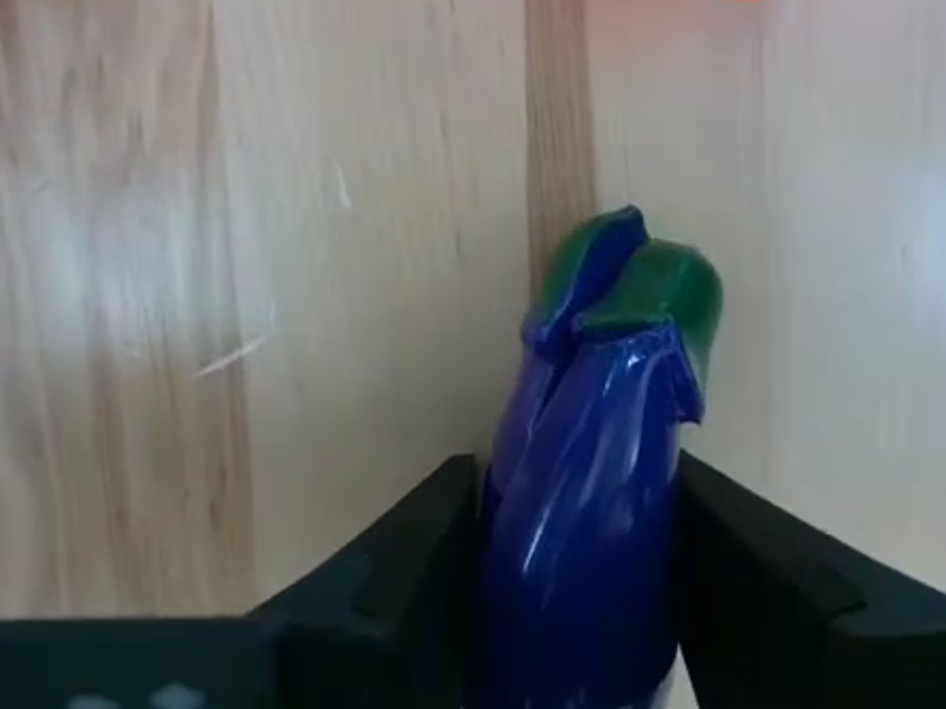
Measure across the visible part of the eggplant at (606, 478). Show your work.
Actual size ≈ 2.5 cm
Edge pixels: (490, 463), (676, 488)
Size in the image = √((676 - 490)² + (488 - 463)²) = 188 px
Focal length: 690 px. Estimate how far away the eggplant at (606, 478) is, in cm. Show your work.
Depth = focal length × actual size / size in the image = 690 × 2.5 / 188 = 9.2 cm
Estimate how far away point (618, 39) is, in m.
0.107
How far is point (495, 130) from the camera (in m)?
0.106
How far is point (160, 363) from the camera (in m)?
0.104
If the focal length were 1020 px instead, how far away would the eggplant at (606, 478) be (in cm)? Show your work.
Depth = focal length × actual size / size in the image = 1020 × 2.5 / 188 = 13.6 cm
